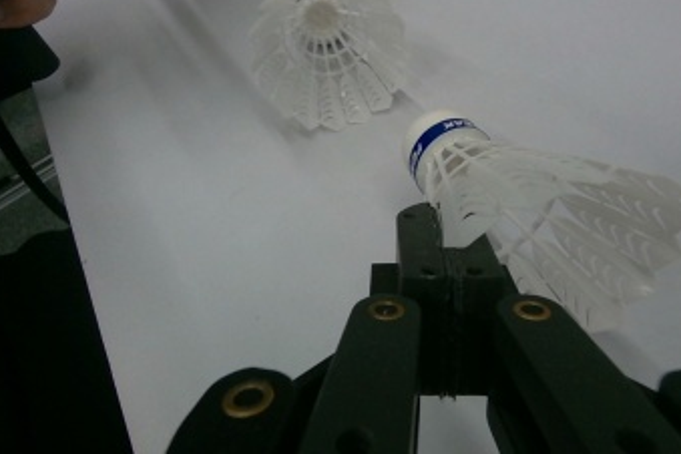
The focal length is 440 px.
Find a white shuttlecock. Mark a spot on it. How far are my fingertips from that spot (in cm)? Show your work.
Where the fingertips would meet: at (431, 238), depth ≈ 11.2 cm
White shuttlecock: at (579, 217), depth ≈ 11.3 cm
Forward = object depth - fingertip depth = 11.3 - 11.2 = 0.1 cm
Right of the fingertips ≈ 3.8 cm
Down from the fingertips ≈ -0.5 cm
Total distance = sqrt(forward^2 + right^2 + down^2) = sqrt(0.1^2 + 3.8^2 + (-0.5)^2) = 3.8 cm
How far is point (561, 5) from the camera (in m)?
0.213
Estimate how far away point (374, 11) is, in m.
0.196
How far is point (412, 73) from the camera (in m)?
0.208
